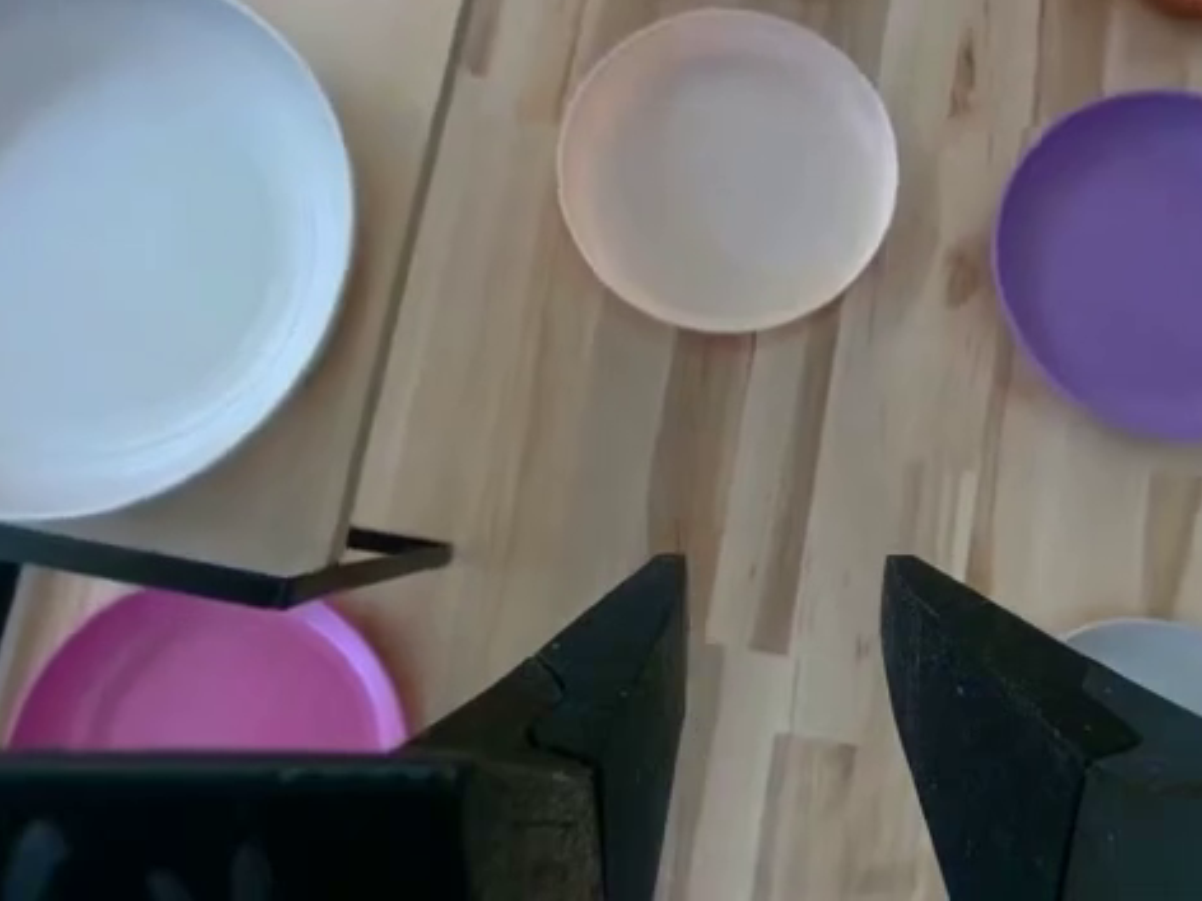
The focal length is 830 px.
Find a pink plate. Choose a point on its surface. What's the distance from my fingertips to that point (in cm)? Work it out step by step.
Where the fingertips would meet: pixel (797, 594), depth ≈ 11.0 cm
Pink plate: pixel (194, 675), depth ≈ 42.2 cm
Ahead = object depth - fingertip depth = 42.2 - 11.0 = 31.2 cm
Right of the fingertips ≈ -28.2 cm
Down from the fingertips ≈ 9.8 cm
Total distance = sqrt(ahead^2 + right^2 + down^2) = sqrt(31.2^2 + (-28.2)^2 + 9.8^2) = 43.2 cm
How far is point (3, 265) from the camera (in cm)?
30.0
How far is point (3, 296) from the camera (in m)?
0.298
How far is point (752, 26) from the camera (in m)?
0.470
